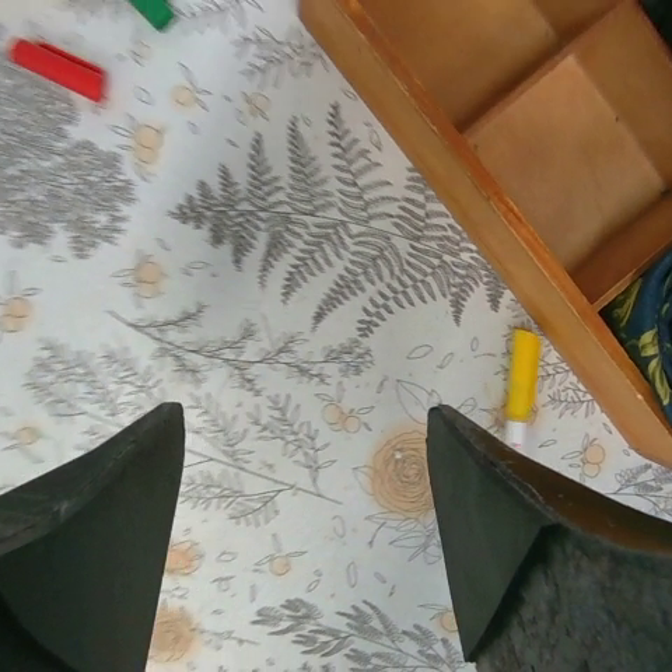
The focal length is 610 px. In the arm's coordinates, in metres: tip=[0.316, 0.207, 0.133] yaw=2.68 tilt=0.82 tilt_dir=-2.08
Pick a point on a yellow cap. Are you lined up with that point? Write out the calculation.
Yellow cap: pixel (527, 346)
Spot straight below the gripper: (292, 361)
Error right in the image: about 0.107 m
Error up in the image: about 0.007 m
Image right, in the arm's axes = (cos(yaw), sin(yaw)) = (cos(2.68), sin(2.68)) = (-0.895, 0.445)
Image up, in the arm's axes = (-sin(yaw), cos(yaw)) = (-0.445, -0.895)
Move = error right * image right + error up * image up = 0.107 * (-0.895, 0.445) + 0.007 * (-0.445, -0.895) = (-0.099, 0.041) m
New position = tip + move = (0.316, 0.207) + (-0.099, 0.041) = (0.217, 0.248) m
Length of the move = sqrt((-0.099)^2 + 0.041^2) = 0.107 m
Lined up (within 0.02 m)? 0.107 >= 0.02, so no
